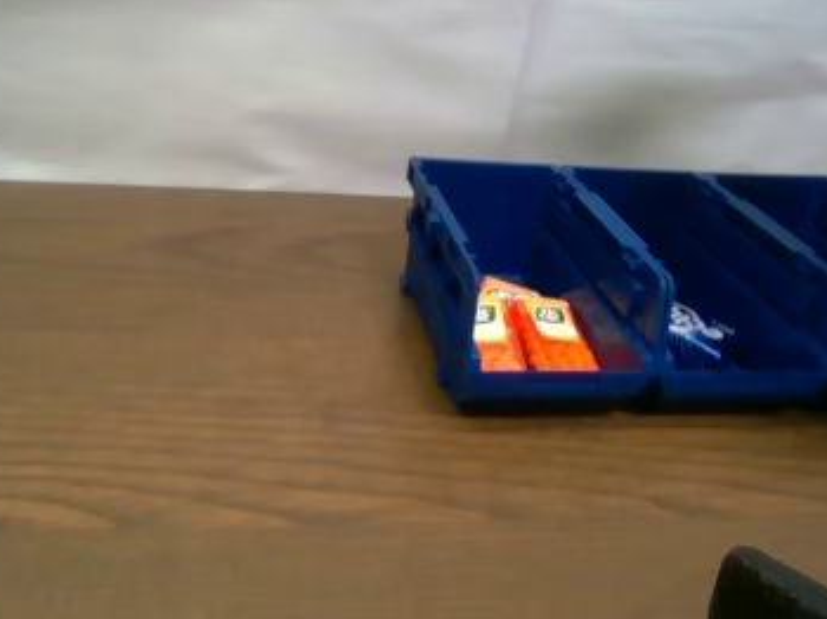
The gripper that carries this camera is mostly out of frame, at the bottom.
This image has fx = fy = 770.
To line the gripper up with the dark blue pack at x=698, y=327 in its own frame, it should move 193 mm right and 132 mm down.
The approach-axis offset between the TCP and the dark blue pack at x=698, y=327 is 332 mm.
